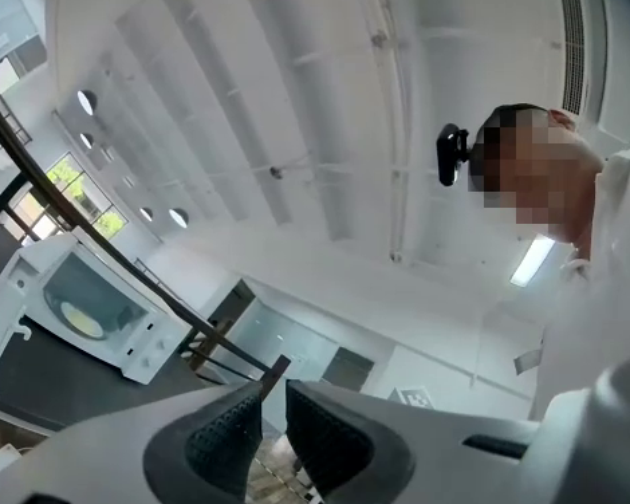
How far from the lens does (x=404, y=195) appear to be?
254.3cm

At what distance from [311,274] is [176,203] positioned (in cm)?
546.5

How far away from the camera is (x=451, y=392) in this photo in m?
1.961

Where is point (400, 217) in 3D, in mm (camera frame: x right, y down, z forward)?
(1168, -481, 2789)

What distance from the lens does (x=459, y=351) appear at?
7.290 ft

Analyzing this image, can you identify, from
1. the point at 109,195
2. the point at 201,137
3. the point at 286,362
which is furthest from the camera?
the point at 109,195

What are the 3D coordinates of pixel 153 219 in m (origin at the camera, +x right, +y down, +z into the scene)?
(-5.558, -1.351, 5.812)

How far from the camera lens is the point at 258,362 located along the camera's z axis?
208.0 cm

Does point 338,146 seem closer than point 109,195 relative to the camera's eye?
Yes

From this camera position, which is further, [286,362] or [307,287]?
[307,287]

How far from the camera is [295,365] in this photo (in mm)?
4441

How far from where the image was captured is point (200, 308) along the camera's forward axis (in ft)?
12.959

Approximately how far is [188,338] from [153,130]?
5.492 meters

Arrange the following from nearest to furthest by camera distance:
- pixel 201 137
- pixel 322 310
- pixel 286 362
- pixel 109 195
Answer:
pixel 286 362
pixel 322 310
pixel 201 137
pixel 109 195

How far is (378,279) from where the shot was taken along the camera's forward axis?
328.2 cm

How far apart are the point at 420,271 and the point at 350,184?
174.7 centimetres

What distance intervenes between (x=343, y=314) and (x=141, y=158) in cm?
704.2

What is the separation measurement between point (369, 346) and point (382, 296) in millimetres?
1586

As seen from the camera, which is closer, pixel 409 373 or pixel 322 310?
pixel 409 373

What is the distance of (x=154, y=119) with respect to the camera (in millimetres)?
3598

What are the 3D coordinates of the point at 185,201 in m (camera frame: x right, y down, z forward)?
(-4.035, -1.737, 5.678)

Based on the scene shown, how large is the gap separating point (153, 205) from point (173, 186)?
4.248 ft

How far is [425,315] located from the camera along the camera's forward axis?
8.792ft
